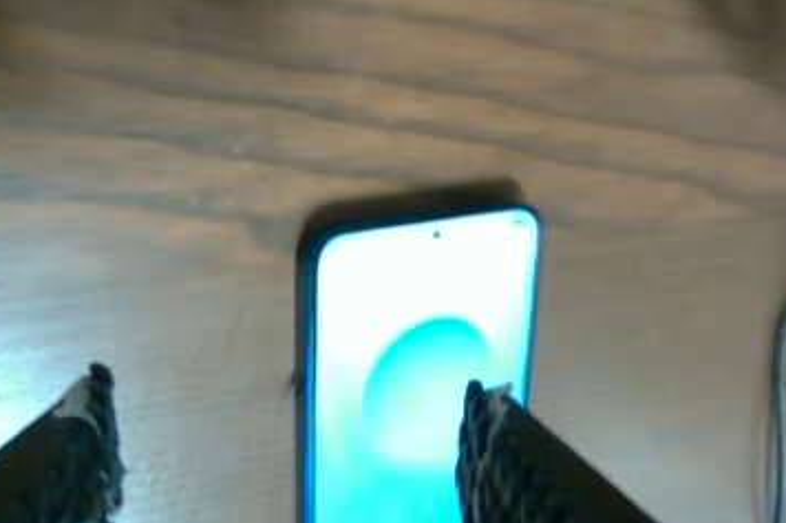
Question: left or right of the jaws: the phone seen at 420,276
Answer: right

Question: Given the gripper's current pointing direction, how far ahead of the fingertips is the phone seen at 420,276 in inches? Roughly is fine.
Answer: 4 inches

